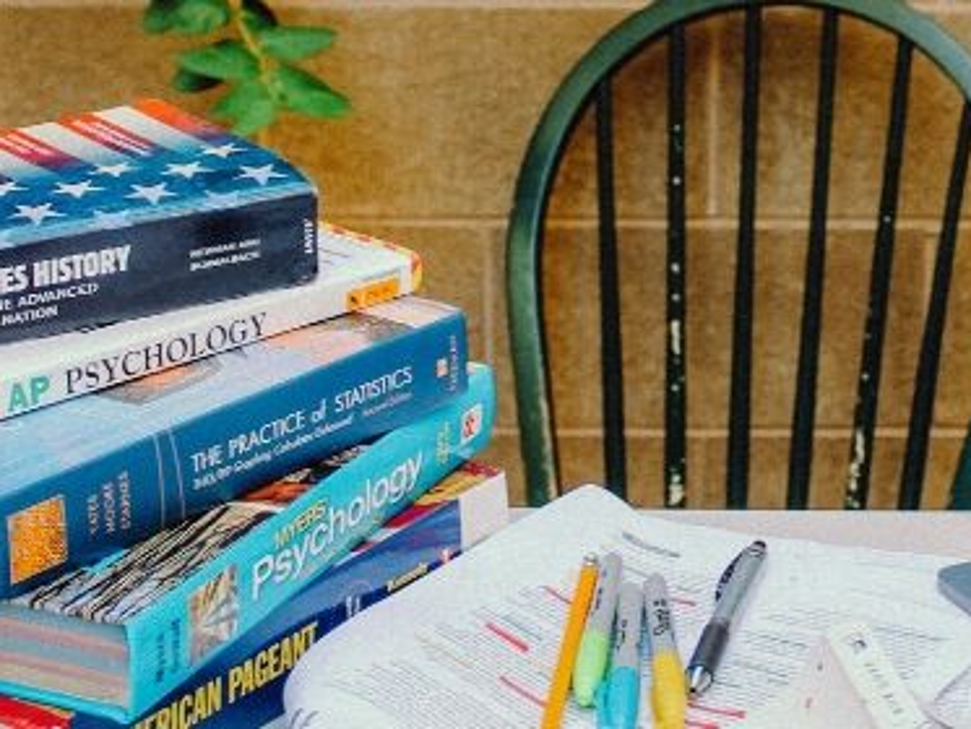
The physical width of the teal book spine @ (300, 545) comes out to 0.04 metres.
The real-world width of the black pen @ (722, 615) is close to 0.01 metres.
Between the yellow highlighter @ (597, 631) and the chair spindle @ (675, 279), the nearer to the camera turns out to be the yellow highlighter.
